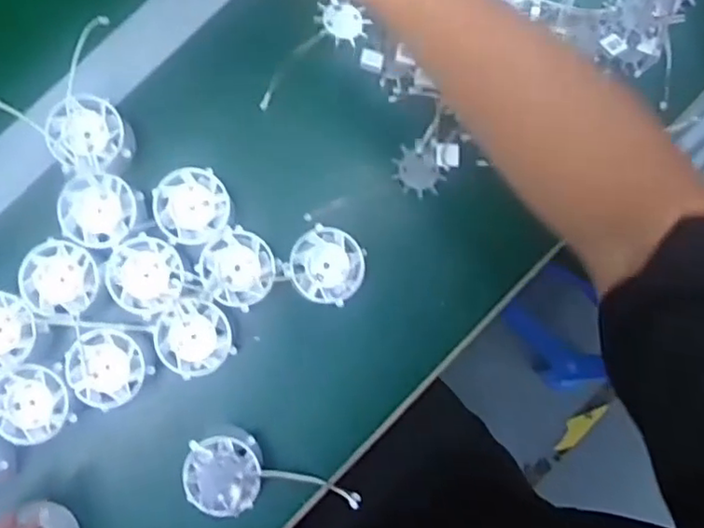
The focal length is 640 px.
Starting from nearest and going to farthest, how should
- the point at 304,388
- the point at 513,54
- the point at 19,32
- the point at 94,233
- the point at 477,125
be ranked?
the point at 513,54 → the point at 477,125 → the point at 94,233 → the point at 304,388 → the point at 19,32

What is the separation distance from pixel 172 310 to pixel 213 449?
0.095m

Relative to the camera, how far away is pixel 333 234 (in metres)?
0.434

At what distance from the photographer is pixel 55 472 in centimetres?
44.3

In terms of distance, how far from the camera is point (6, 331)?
0.405 m

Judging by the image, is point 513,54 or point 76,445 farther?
point 76,445

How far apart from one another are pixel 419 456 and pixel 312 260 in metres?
0.323

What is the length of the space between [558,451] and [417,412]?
2.019ft

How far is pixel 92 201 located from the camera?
0.413 m

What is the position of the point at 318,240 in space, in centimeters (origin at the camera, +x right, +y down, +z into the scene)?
(-2.3, -1.6, 42.9)

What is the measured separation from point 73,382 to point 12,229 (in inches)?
4.84

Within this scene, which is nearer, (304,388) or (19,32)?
(304,388)

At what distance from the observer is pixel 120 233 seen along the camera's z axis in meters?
0.417

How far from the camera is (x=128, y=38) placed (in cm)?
44.6

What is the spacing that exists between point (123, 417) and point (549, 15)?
0.431 metres

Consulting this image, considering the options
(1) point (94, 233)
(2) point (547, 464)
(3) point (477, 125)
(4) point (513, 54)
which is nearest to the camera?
(4) point (513, 54)

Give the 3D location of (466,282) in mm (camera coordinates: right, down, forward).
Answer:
(84, 13, 471)

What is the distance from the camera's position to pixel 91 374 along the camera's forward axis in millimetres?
407

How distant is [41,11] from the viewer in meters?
0.542

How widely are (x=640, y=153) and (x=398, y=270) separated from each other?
0.191 metres

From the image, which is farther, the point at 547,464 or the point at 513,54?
the point at 547,464

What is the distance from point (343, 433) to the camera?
46.0 cm

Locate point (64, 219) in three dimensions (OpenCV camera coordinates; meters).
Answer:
(-0.187, -0.029, 0.407)
